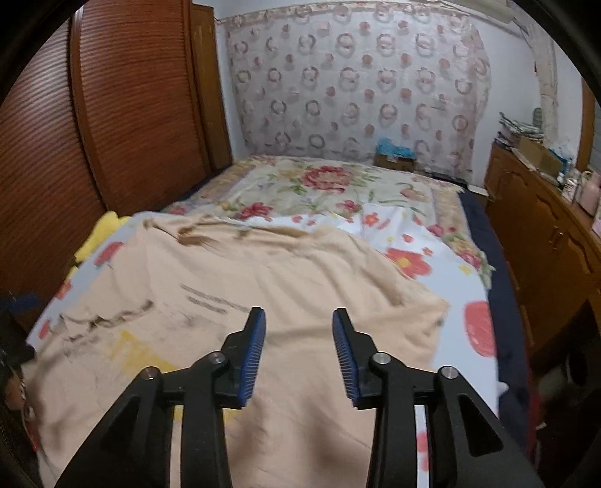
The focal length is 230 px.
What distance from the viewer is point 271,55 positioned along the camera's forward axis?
4.683 ft

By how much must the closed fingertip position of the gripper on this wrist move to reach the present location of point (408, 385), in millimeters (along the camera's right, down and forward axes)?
(33, 5, -68)

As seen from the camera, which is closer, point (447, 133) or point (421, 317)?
point (421, 317)

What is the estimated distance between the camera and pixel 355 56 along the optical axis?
1.28 metres

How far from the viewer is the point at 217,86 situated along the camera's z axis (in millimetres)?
1513

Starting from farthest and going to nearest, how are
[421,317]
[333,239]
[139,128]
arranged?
[139,128]
[333,239]
[421,317]

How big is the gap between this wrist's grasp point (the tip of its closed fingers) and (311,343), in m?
0.08

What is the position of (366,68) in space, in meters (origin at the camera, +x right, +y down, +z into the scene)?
(0.494, -1.418, 1.319)

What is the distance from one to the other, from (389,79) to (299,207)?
4.531ft

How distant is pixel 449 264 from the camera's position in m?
0.26

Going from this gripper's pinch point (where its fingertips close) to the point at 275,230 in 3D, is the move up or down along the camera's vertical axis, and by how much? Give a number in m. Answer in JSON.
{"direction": "up", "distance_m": 0.071}

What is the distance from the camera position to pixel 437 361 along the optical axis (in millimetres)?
169

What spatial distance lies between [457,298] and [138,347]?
14.11 inches

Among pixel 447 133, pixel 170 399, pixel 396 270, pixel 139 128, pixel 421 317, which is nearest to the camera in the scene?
pixel 170 399

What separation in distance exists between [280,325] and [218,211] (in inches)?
30.71

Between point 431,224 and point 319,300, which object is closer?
point 319,300

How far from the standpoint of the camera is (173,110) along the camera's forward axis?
2.942 feet

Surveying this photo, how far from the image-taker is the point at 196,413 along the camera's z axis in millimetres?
49

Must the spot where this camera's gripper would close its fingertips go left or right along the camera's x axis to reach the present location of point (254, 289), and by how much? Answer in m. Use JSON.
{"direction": "left", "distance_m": 0.053}

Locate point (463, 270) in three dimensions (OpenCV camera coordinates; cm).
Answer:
(21.1, 2.0, 25.4)

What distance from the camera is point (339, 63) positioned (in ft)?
4.44

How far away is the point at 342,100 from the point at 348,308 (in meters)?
1.88

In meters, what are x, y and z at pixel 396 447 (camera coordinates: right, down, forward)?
(0.023, 0.047, 0.040)

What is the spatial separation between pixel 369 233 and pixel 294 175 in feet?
2.29

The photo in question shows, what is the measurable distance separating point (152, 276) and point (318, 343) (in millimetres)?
242

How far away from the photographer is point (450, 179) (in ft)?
5.00

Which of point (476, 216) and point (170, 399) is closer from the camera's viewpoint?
point (170, 399)
